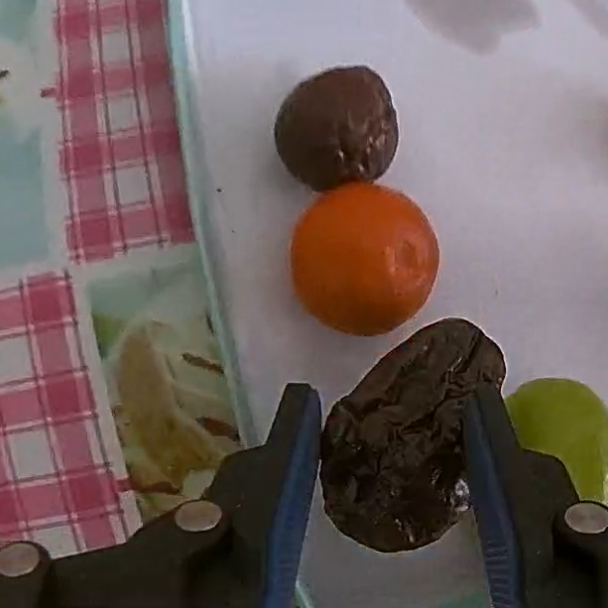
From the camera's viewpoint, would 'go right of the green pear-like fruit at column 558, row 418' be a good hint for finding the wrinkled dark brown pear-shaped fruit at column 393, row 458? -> No
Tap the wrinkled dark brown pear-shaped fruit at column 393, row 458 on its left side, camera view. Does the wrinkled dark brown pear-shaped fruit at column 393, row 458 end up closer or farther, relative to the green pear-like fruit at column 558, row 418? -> Closer
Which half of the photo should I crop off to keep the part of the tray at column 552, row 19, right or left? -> Left
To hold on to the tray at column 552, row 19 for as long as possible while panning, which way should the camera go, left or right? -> Right
